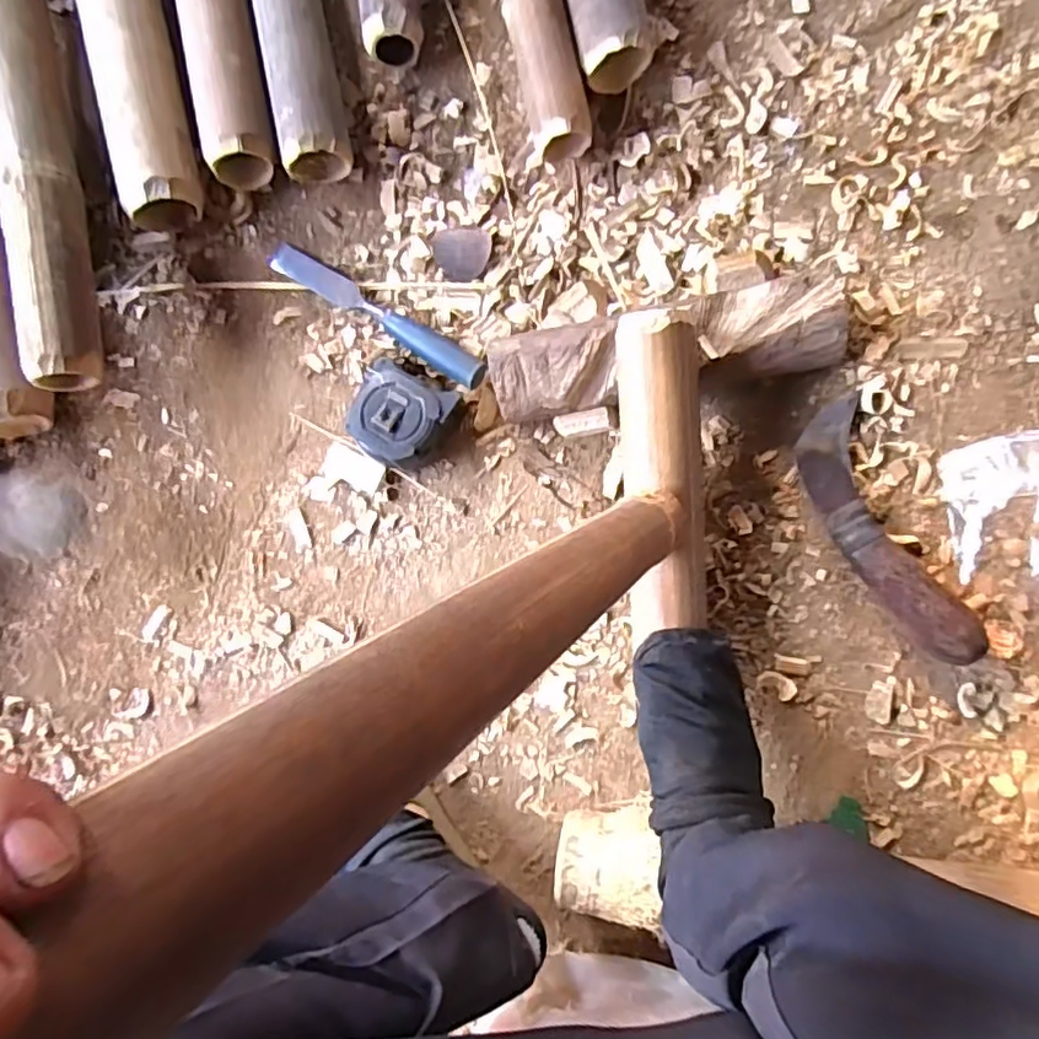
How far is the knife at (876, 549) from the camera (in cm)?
52.8
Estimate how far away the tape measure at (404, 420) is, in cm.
58.7
